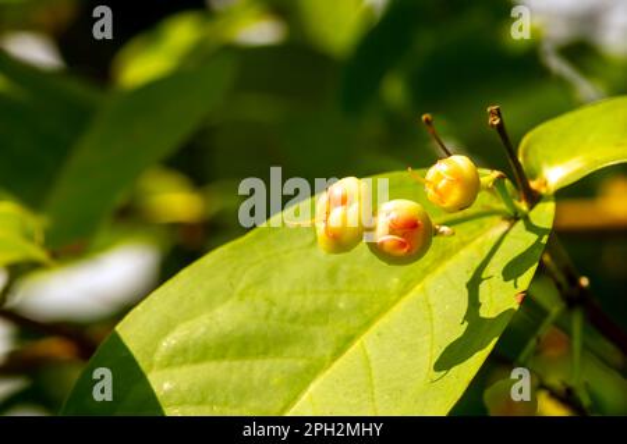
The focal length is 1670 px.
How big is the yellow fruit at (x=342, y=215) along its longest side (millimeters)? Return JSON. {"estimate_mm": 13}
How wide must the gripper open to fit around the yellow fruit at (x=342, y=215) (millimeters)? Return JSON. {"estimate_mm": 8}
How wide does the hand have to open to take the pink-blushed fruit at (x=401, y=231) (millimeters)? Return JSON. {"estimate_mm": 11}
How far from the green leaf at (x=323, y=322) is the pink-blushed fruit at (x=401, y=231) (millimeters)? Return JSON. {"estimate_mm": 26}
